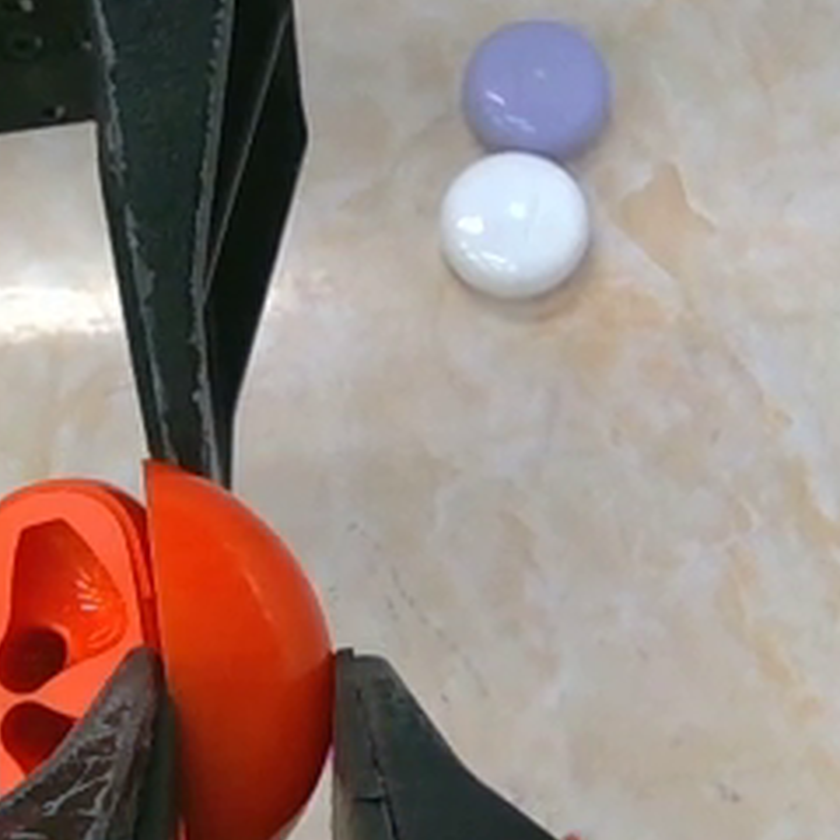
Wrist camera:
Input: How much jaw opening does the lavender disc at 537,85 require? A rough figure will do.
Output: 5 centimetres.
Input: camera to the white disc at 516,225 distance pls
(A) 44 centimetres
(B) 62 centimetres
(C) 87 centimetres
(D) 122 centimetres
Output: A
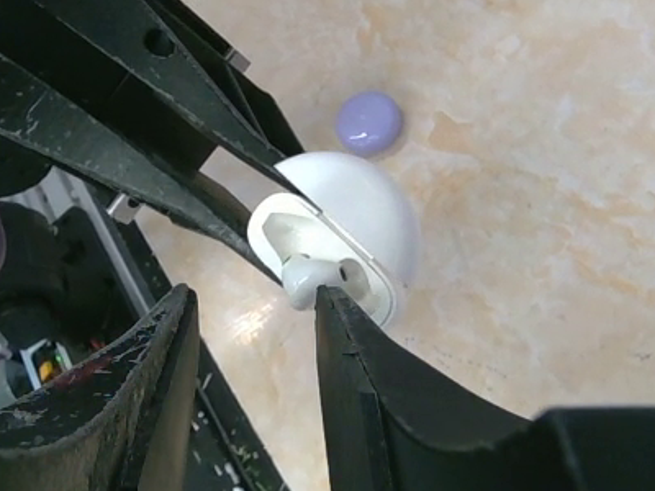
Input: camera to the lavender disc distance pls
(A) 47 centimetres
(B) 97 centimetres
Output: A
